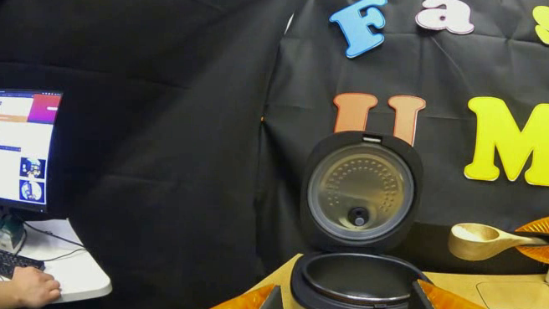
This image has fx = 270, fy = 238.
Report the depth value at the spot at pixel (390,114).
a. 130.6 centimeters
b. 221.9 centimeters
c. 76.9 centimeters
c
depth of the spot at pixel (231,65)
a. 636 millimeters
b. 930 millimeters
b
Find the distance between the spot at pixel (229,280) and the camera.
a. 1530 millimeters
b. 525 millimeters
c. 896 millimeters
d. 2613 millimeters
c
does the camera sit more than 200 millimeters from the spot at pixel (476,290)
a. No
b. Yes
b
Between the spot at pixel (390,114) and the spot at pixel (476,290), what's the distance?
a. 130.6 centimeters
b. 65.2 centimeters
b
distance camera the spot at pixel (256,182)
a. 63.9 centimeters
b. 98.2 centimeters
b
